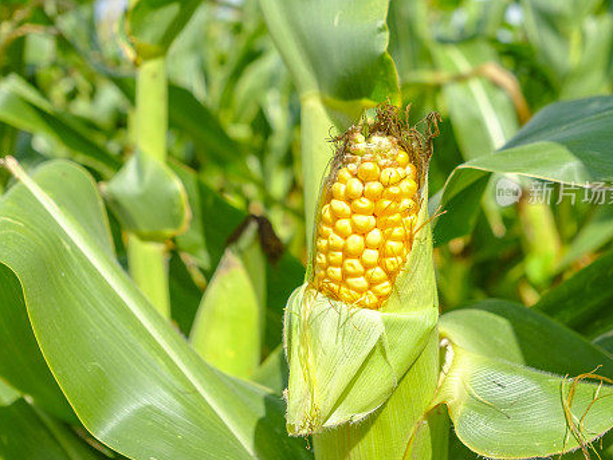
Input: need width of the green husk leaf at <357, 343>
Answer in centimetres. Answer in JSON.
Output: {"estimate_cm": 5.9}
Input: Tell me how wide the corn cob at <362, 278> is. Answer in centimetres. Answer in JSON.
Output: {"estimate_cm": 5.6}
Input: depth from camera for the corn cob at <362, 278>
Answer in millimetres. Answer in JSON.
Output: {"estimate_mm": 403}
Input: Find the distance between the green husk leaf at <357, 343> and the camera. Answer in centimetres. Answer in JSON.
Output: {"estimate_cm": 38.8}
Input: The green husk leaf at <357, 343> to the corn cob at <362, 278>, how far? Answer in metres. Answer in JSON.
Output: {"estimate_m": 0.030}
